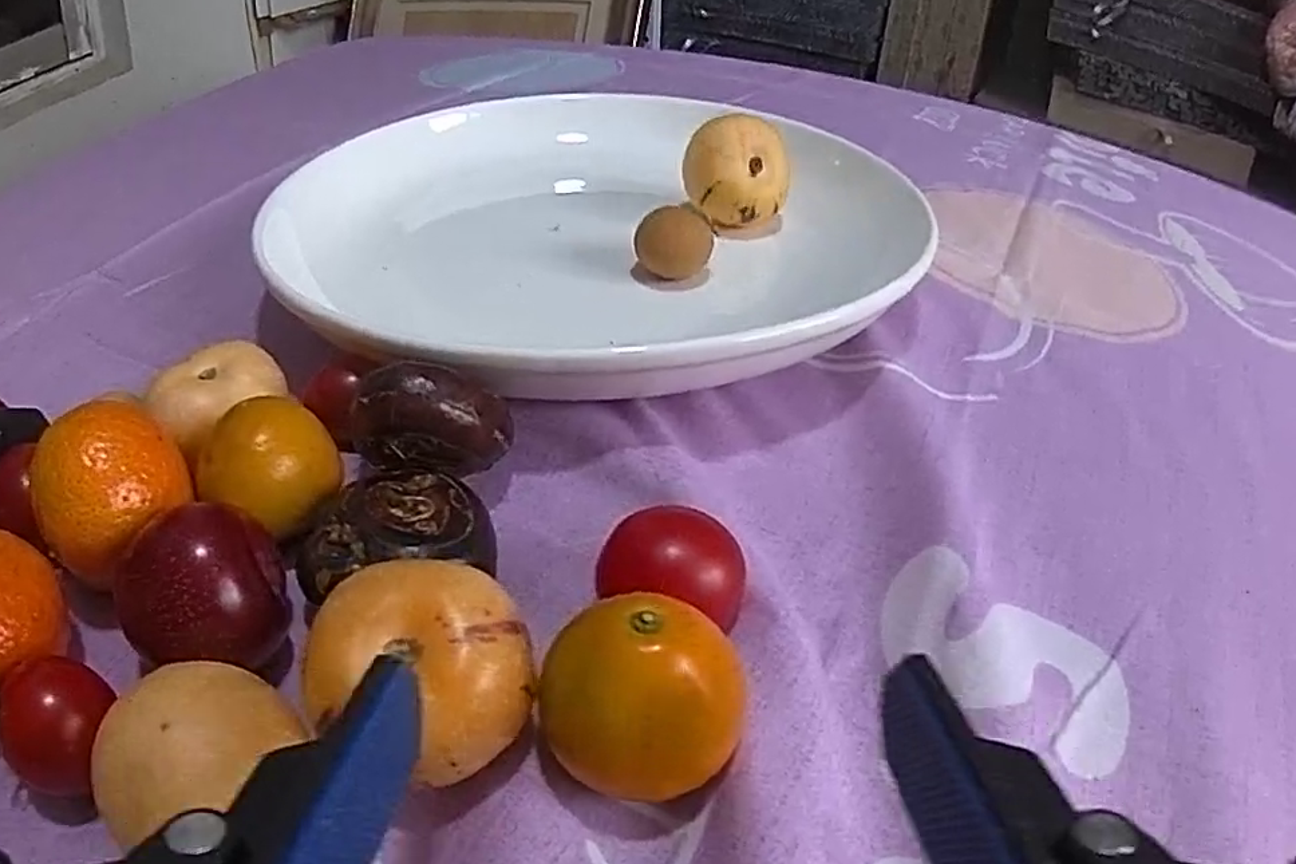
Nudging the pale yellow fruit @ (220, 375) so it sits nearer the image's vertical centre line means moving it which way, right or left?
right
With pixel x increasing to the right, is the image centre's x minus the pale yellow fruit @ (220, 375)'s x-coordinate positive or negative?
positive
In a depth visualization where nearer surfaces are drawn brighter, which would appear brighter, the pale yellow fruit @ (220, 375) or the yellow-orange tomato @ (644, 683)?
the yellow-orange tomato
